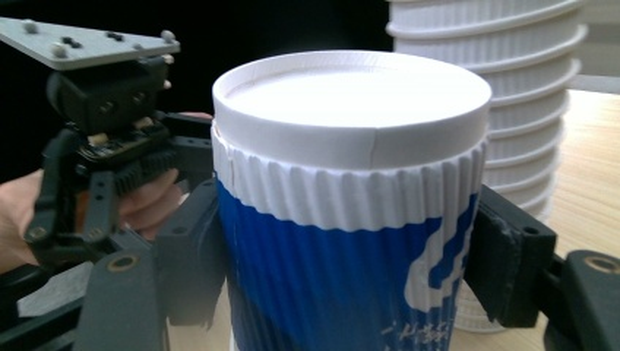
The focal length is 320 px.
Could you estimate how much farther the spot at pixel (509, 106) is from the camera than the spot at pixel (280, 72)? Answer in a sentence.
Subtracting the depth of the spot at pixel (280, 72) from that of the spot at pixel (509, 106) gives 51 millimeters.
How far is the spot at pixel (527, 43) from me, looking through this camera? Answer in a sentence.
From the viewpoint of this photo, the spot at pixel (527, 43) is 128 millimeters away.
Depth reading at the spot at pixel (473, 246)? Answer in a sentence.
The z-distance from the camera to the spot at pixel (473, 246) is 82 millimeters.
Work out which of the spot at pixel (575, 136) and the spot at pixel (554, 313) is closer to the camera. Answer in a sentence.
Measured from the camera, the closer of the spot at pixel (575, 136) and the spot at pixel (554, 313) is the spot at pixel (554, 313).
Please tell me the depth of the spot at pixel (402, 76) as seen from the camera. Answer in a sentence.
The camera is separated from the spot at pixel (402, 76) by 82 millimeters.
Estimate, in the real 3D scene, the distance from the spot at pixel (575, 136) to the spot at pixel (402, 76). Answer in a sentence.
distance from the spot at pixel (575, 136) to the spot at pixel (402, 76) is roughly 394 millimeters
